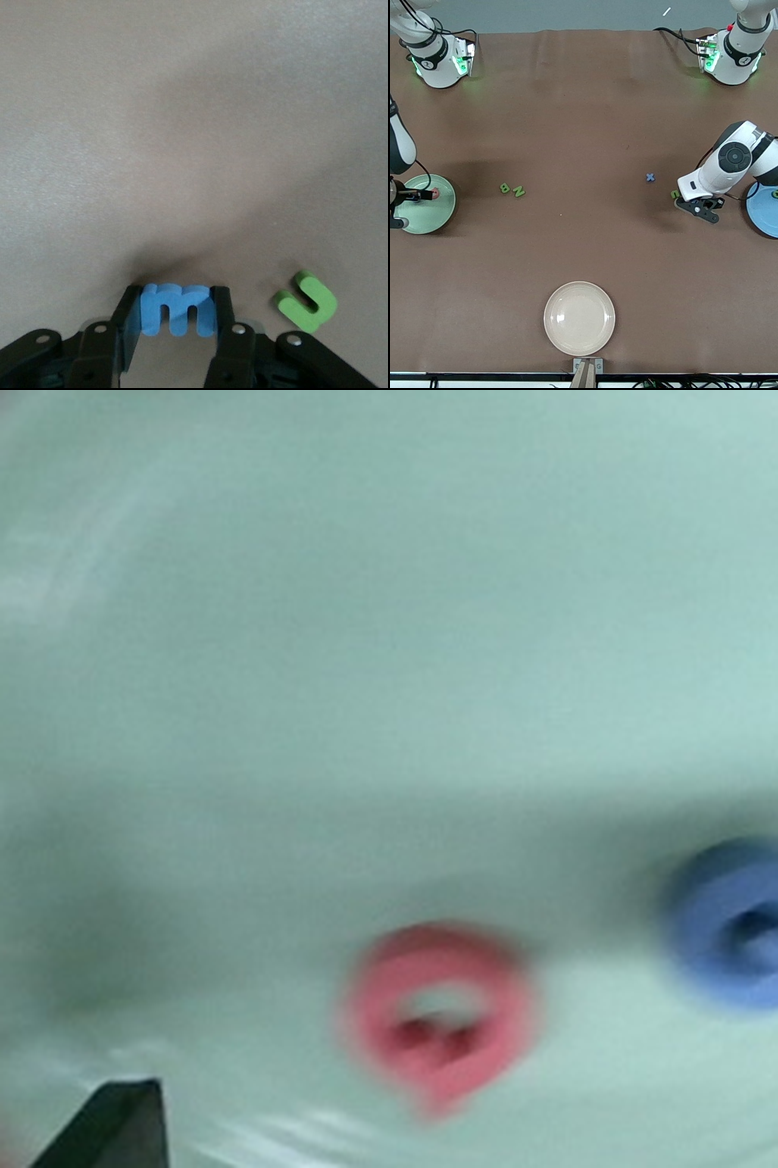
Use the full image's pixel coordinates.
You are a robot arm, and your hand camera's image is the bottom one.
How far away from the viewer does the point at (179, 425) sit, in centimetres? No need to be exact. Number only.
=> 18
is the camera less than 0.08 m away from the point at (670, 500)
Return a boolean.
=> False
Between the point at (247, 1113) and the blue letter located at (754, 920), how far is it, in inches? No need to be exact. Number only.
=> 4
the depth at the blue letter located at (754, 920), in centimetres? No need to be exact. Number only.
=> 20
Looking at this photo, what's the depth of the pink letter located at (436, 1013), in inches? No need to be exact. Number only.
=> 9
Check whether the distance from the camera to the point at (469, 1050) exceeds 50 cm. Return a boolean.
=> False
